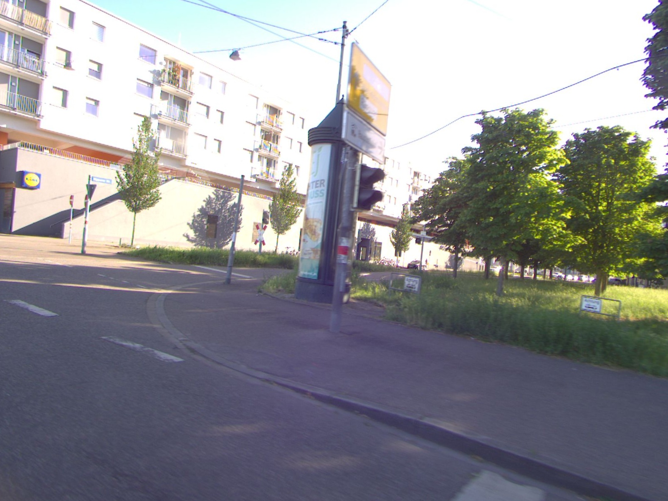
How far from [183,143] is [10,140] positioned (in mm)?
12799

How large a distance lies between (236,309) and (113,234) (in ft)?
88.0

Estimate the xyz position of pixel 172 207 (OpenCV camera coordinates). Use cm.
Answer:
(-1347, -347, 3559)

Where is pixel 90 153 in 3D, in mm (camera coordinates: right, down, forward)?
(-21184, -8099, 37621)

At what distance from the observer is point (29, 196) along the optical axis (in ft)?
95.3

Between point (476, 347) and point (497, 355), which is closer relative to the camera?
point (497, 355)

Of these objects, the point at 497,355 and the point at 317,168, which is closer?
the point at 497,355

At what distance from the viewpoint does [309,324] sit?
8181 millimetres

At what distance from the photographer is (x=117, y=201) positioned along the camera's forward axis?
110ft

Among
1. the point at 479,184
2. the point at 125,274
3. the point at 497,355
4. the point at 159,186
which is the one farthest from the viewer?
the point at 159,186

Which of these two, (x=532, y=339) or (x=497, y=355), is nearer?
(x=497, y=355)

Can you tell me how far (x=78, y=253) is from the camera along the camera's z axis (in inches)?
837

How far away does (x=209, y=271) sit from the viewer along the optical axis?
1877 centimetres

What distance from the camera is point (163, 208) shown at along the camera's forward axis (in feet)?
114

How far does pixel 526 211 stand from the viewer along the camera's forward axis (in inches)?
603

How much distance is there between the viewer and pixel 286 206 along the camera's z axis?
4066cm

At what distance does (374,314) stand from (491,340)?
333cm

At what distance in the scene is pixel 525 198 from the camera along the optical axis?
15727 mm

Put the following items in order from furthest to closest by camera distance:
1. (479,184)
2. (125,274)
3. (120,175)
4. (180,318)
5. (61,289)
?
(120,175) > (479,184) > (125,274) > (61,289) > (180,318)

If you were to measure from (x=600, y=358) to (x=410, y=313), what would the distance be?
12.1ft

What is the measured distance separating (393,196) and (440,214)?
41239mm

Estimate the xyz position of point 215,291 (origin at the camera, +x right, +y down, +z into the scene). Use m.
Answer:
(-3.41, 1.15, 12.17)

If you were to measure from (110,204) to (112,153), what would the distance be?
6.55 meters
